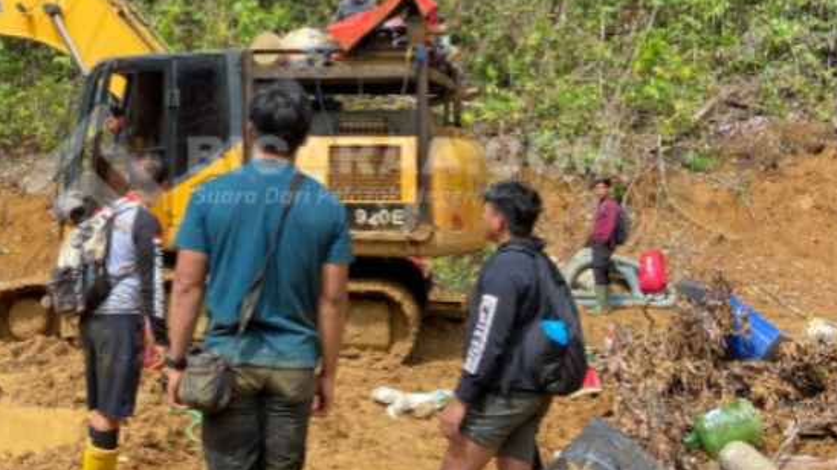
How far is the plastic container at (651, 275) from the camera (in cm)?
923.4
